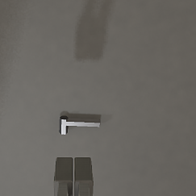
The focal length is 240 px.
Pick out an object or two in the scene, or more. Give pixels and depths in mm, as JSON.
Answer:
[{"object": "hex key", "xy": [76, 122], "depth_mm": 217}]

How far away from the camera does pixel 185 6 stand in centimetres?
19.5

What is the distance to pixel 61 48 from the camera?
0.642ft

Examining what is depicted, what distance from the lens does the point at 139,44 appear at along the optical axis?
20.3 centimetres

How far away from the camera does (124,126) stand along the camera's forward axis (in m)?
0.234

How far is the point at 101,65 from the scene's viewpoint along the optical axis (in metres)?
0.206

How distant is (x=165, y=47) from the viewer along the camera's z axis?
0.207 m

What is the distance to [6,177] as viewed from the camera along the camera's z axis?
24.4 cm

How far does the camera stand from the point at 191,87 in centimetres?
22.5
